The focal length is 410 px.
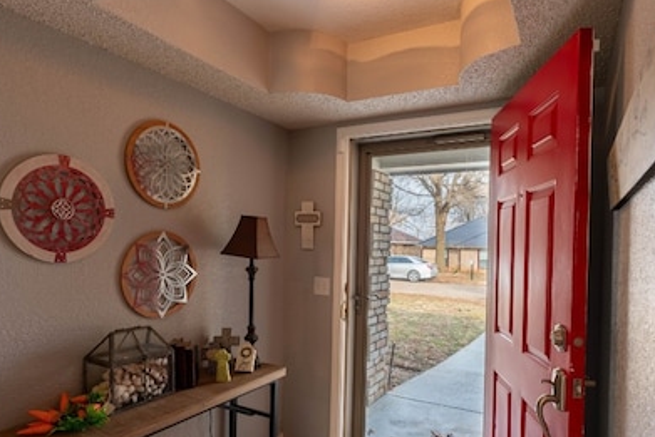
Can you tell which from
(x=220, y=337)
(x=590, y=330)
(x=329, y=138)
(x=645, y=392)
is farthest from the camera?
(x=329, y=138)

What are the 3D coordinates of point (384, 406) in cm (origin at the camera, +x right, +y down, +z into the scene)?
(40, 129, 271)

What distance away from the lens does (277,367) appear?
2.31 meters

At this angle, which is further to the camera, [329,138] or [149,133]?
[329,138]

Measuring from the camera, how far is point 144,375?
5.94ft

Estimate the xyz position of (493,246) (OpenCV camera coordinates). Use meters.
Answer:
(0.87, 0.16, 2.08)

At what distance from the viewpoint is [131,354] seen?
1.83 m

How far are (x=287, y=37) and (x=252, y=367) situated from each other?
1.76m

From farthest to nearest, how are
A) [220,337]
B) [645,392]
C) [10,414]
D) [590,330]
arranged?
[220,337] → [590,330] → [10,414] → [645,392]

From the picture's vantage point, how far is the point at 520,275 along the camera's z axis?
1650 millimetres

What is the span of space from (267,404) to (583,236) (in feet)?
7.11

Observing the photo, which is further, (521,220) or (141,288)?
(141,288)

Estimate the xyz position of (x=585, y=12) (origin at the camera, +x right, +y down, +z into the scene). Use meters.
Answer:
(0.89, -0.70, 1.42)

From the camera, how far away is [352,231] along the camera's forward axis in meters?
2.69

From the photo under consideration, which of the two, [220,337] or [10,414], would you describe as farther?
[220,337]

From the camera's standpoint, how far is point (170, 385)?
190 cm

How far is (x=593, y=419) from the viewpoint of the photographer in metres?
1.82

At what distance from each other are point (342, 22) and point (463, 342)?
1899 mm

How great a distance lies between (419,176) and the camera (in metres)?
2.63

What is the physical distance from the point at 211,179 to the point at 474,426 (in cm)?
211

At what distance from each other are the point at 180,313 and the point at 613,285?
1922 mm

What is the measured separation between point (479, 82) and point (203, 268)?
5.63ft

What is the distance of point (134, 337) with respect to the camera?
1.92 metres
